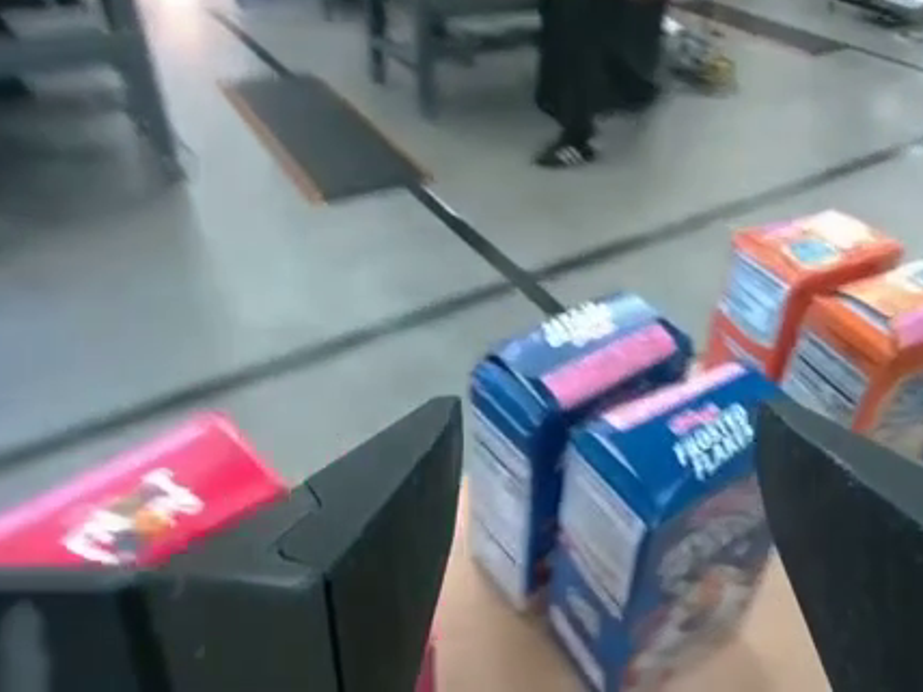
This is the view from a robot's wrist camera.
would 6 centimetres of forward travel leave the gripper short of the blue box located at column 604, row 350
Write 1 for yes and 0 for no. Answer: 1
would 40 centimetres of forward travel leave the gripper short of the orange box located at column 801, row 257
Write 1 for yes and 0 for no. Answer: 0
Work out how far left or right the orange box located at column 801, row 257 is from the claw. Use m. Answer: right by 0.098 metres
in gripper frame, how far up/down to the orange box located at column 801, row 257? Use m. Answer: down by 0.028 metres
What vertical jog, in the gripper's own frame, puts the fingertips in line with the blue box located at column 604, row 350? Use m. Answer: down by 0.040 metres
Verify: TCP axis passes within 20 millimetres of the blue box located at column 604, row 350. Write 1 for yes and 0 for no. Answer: 0
